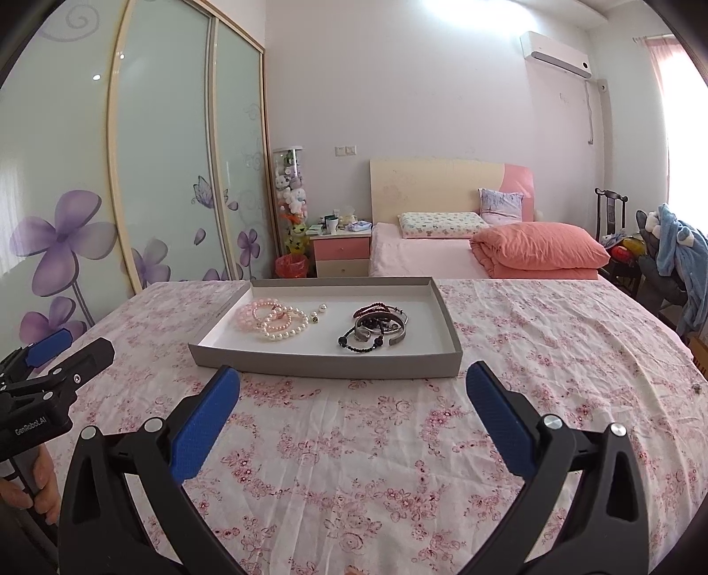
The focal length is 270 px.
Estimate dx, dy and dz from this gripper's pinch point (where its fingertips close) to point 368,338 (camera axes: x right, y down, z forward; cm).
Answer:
(1.9, 3.0, 22.0)

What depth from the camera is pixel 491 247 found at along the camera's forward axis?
1.281m

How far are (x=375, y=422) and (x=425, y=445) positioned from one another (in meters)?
0.053

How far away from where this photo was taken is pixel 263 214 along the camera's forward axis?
2.169m

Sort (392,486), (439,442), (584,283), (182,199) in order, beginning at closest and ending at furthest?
(392,486) < (439,442) < (584,283) < (182,199)

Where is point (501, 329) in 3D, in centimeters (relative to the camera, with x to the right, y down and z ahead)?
(21.0, 6.0, 34.4)

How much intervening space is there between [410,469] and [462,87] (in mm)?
2627

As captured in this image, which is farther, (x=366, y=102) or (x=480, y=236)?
(x=366, y=102)

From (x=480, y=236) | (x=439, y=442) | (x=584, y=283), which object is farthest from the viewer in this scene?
(x=480, y=236)

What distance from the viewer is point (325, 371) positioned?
11.08 inches

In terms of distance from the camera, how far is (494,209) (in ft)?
6.461

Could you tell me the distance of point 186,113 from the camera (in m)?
1.058

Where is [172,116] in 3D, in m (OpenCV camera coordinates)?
(-0.920, -0.870, 0.952)

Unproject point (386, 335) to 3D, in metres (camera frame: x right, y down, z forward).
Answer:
(0.044, 0.064, 0.356)

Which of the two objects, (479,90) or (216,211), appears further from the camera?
(479,90)

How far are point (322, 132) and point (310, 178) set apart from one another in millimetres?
427

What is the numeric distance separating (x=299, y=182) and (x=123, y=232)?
153.7 centimetres

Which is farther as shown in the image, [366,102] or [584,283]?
[366,102]

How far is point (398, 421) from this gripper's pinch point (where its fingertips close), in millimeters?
140

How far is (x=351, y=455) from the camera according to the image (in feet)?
0.652

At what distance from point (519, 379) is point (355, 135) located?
2.280 metres

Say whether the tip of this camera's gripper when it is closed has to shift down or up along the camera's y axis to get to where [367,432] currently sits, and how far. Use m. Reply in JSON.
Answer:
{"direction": "down", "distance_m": 0.094}

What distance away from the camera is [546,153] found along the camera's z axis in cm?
189.1

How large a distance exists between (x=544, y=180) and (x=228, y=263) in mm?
2812

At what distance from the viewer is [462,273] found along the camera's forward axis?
1300 millimetres

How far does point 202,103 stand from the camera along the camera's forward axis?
117.2cm

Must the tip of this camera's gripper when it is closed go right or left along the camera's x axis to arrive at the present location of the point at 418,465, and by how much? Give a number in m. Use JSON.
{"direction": "right", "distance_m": 0.052}
